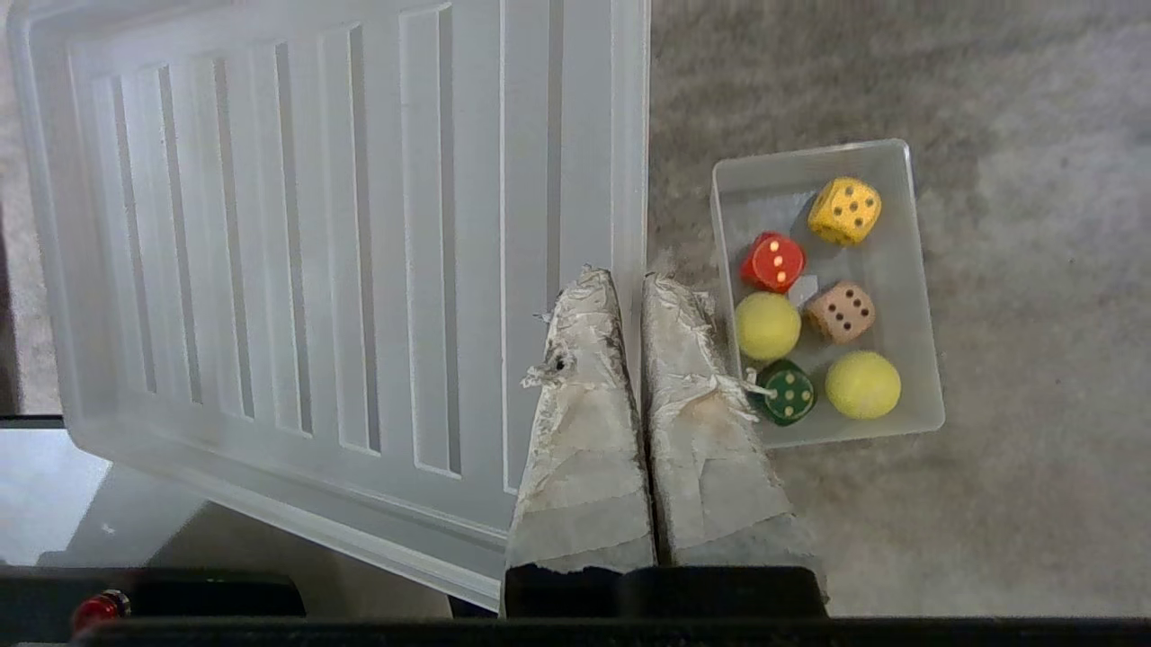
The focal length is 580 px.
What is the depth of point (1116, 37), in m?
0.59
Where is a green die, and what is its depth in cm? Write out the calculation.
Location: (787, 392)
Edge pixels: (760, 371), (805, 416)
Apparent size = √((805 − 760)² + (416 − 371)²) = 64 px
Real size ≈ 5.8 cm
Depth = focal length × real size ÷ apparent size = 580 × 5.8 ÷ 64 = 52.6 cm
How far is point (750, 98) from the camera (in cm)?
61.3
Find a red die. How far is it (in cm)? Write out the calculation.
Location: (771, 261)
Edge pixels: (760, 289), (789, 237)
Apparent size = √((789 − 760)² + (289 − 237)²) = 60 px
Real size ≈ 5.6 cm
Depth = focal length × real size ÷ apparent size = 580 × 5.6 ÷ 60 = 54.1 cm
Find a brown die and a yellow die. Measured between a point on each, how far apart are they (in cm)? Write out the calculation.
Brown die: at (840, 313), depth ≈ 55.2 cm
Yellow die: at (844, 210), depth ≈ 55.0 cm
Offset in the image plane ≈ 9.7 cm
Depth offset = 55.2 − 55.0 = 0.2 cm
Straight-line distance = √(offset in the image plane² + depth offset²) = √(9.7² + 0.2²) = 9.7 cm
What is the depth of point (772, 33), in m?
0.61
